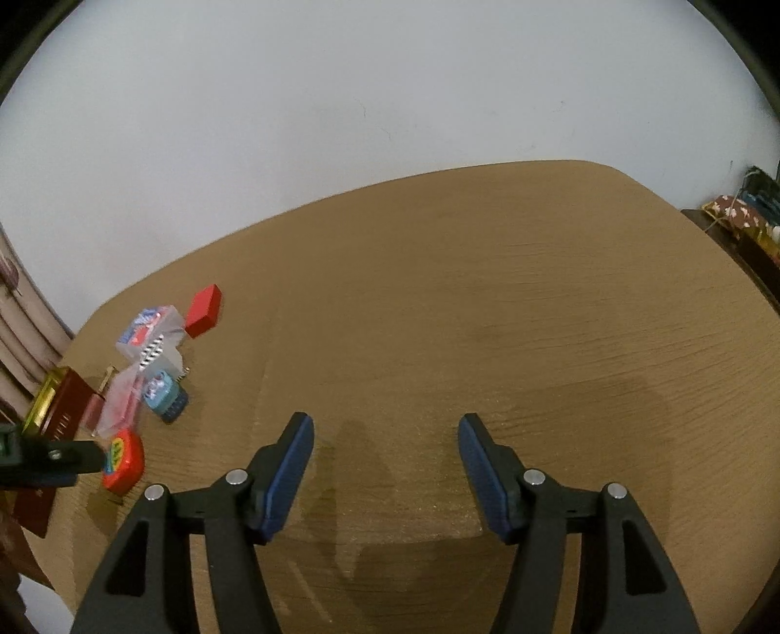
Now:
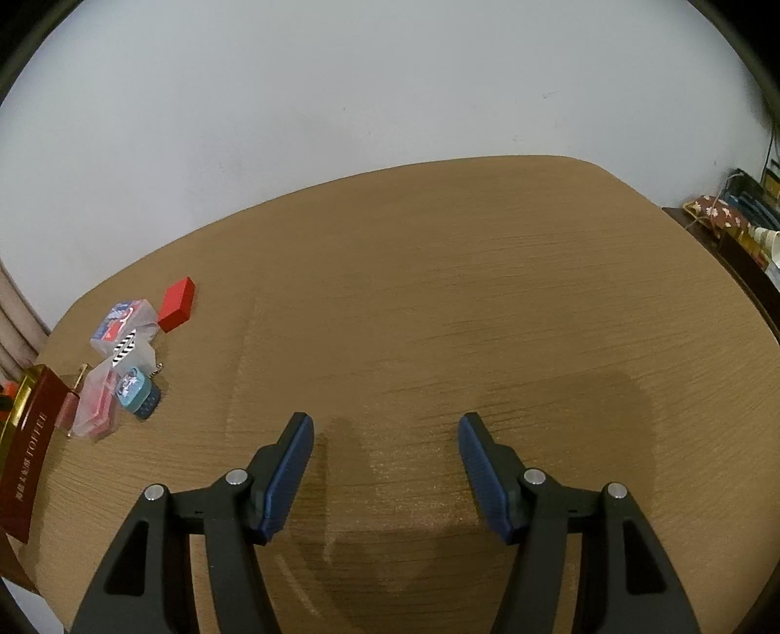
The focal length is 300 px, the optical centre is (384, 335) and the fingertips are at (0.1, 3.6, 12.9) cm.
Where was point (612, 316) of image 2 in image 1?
[625, 325]
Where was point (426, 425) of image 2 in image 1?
[436, 428]
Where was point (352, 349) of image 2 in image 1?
[368, 357]
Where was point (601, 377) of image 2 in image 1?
[610, 385]
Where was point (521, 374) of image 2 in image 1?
[531, 380]
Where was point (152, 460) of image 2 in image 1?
[177, 460]
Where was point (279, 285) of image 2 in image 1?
[302, 293]
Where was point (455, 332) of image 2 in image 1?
[469, 338]
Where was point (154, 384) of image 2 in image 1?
[181, 388]
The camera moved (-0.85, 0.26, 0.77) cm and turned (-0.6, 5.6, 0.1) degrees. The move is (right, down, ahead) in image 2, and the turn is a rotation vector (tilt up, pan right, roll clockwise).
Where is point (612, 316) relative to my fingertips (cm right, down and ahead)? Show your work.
In image 1: (625, 325)
Lens distortion: too large to triangulate
Depth by eye ≈ 15.9 cm
Right of the camera ≈ 15.4 cm
Down from the camera ≈ -1.3 cm
Offset = (right, down, depth) − fingertips = (15.4, -1.3, 15.9) − (0.1, 3.6, 12.9) = (15.3, -4.9, 3.0) cm
Would closing now pinch that exact spot? no
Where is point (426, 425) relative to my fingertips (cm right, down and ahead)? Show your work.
In image 1: (436, 428)
Lens distortion: small
With the camera's turn undone = (436, 428) rotated by (0.6, -5.6, -0.1) degrees = (406, 423)
Shift in x = 406 − 426 = -20 px
Pixels from centre = 406 − 384 = 22 px
Depth = (focal length × move right − pixels from centre × move ahead) / shift = (300 × (-0.85) − 22 × 0.77) / (-20) = (-255 − 16.94) / (-20) = -271.94 / (-20) = 13.6 cm
Right of the camera ≈ 2.0 cm
Down from the camera ≈ 4.2 cm
Offset = (right, down, depth) − fingertips = (2.0, 4.2, 13.6) − (0.1, 3.6, 12.9) = (1.9, 0.6, 0.7) cm
Would closing now pinch that exact spot? maybe
